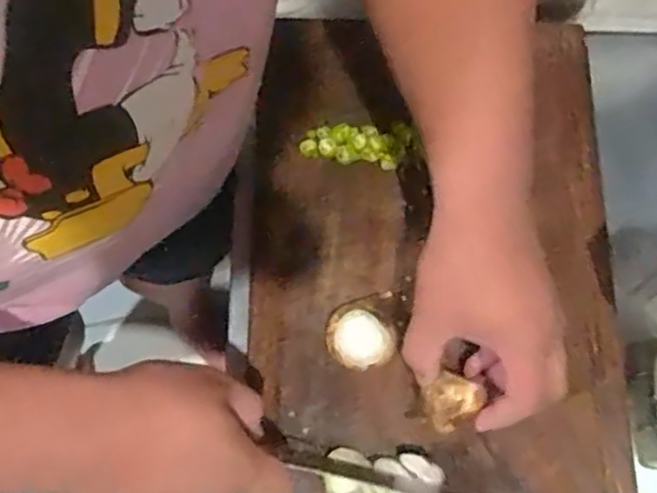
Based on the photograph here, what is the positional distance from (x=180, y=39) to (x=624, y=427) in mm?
441

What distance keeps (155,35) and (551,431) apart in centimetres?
41.1

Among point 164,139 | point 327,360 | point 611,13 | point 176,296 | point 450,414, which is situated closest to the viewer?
point 164,139

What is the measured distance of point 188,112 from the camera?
327 millimetres

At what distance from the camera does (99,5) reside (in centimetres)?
22.6

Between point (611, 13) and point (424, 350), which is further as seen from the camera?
point (611, 13)

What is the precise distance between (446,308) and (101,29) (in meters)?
0.274

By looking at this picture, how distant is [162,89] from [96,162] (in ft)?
0.151

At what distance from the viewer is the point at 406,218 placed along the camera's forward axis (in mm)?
559

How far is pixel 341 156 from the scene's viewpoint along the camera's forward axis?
1.868ft

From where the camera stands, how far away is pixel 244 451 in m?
0.386

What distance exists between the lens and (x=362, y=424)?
0.501 meters

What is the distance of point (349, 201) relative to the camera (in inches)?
22.13

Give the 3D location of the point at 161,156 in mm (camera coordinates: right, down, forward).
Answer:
(-87, -46, 336)

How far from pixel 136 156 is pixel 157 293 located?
0.830 meters

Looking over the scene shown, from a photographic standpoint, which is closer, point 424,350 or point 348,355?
point 424,350

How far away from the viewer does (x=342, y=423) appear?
501 mm

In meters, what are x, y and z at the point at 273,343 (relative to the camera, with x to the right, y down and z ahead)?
(-0.046, 0.079, 0.527)

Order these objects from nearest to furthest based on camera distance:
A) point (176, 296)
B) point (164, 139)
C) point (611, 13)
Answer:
point (164, 139)
point (611, 13)
point (176, 296)

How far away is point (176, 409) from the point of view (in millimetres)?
365

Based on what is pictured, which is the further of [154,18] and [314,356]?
[314,356]

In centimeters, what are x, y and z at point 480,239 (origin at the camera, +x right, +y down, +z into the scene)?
(9.4, -0.4, 40.6)

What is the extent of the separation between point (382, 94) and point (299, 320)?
0.214m
